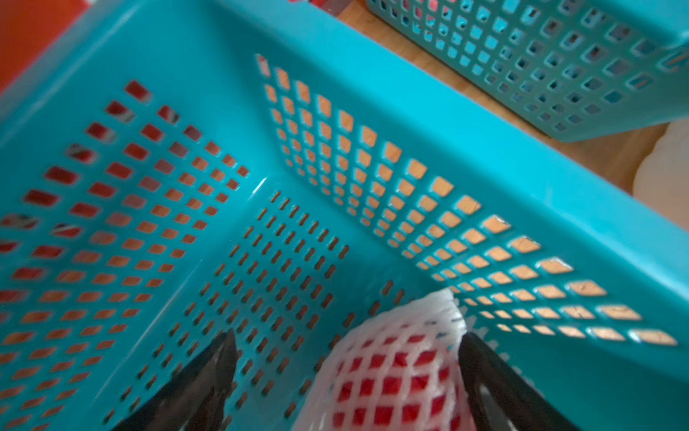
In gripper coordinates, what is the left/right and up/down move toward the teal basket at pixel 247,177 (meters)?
left: 0.070 m, up: 0.031 m
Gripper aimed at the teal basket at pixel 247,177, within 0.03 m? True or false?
false
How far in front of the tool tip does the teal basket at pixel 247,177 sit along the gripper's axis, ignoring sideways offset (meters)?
~0.096 m
